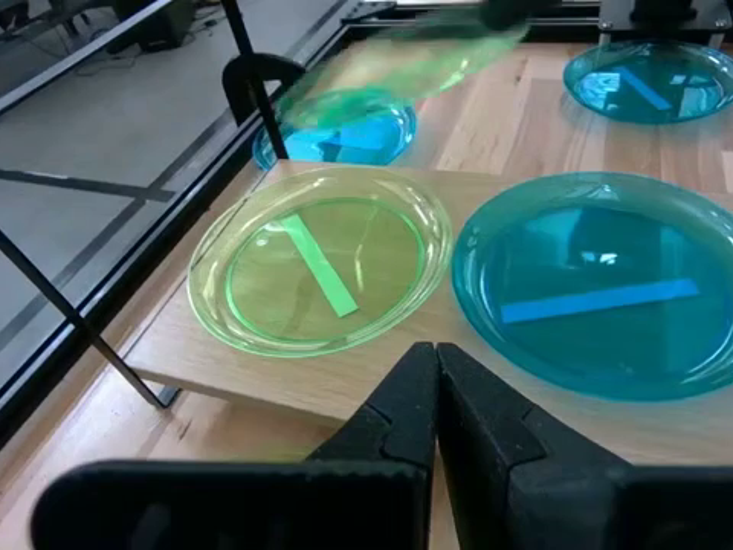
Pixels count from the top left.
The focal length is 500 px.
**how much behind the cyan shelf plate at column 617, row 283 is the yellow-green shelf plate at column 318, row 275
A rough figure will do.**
0.04 m

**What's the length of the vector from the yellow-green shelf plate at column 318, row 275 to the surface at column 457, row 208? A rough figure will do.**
0.10 m

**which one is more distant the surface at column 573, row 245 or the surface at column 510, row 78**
the surface at column 510, row 78

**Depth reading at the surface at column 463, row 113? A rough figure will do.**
0.48 m

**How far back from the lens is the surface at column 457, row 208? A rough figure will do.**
0.32 m

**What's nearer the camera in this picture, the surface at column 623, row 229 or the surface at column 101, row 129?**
the surface at column 623, row 229

